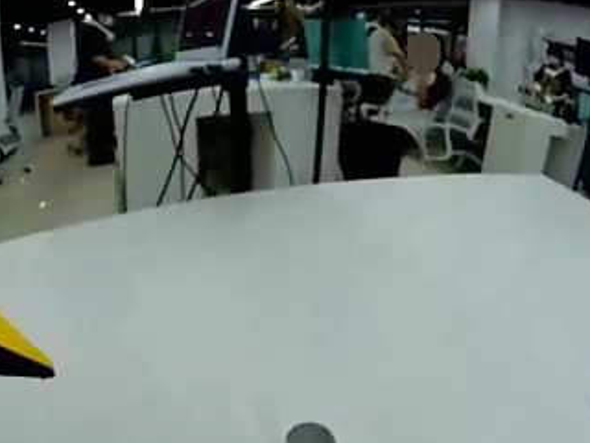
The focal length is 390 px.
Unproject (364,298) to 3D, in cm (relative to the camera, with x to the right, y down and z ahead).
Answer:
(5.9, 6.3, 32.4)

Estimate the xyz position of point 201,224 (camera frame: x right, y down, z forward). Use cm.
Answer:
(-10.5, 0.2, 43.7)

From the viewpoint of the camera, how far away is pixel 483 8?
177.49 inches

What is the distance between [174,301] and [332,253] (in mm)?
164

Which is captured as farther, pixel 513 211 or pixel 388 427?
pixel 513 211

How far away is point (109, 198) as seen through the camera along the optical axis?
97.70 inches

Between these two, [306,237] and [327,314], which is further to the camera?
[306,237]

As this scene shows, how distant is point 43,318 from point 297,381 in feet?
0.723

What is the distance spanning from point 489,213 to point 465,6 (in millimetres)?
5932

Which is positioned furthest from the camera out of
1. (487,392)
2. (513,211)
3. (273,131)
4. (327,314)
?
(273,131)

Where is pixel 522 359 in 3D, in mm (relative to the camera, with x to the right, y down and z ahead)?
(186, 99, 261)

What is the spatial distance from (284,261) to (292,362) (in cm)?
13.5

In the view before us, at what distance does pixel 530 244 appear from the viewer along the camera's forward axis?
0.451m

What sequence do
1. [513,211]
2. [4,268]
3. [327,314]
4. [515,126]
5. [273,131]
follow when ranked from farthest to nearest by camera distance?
[515,126], [273,131], [513,211], [4,268], [327,314]

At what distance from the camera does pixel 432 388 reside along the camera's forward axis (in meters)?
0.233

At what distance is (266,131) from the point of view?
75.51 inches

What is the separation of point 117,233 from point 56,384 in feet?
0.748

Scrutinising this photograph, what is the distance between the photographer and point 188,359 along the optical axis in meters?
0.247

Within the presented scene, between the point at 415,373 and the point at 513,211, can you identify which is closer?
the point at 415,373

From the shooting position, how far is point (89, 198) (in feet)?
8.172

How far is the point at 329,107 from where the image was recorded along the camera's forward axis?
1975 millimetres

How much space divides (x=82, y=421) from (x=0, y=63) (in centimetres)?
462.5

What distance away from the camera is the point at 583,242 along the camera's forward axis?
0.484 meters
